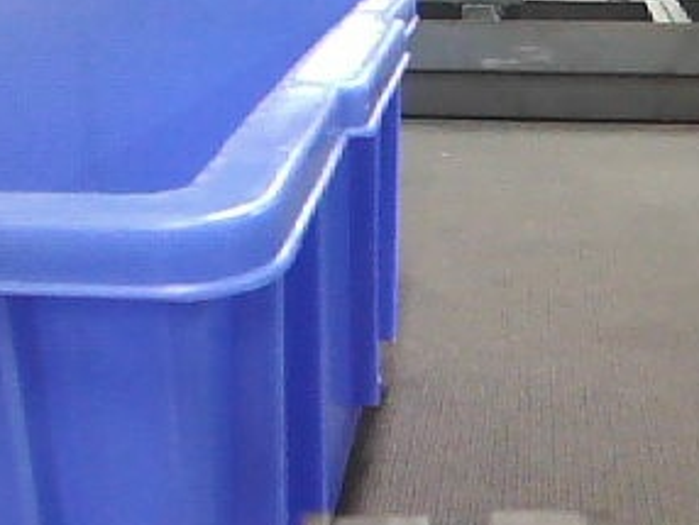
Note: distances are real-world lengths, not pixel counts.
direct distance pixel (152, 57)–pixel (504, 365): 21.4 cm
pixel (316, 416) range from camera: 31.8 cm
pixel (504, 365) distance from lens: 56.1 cm
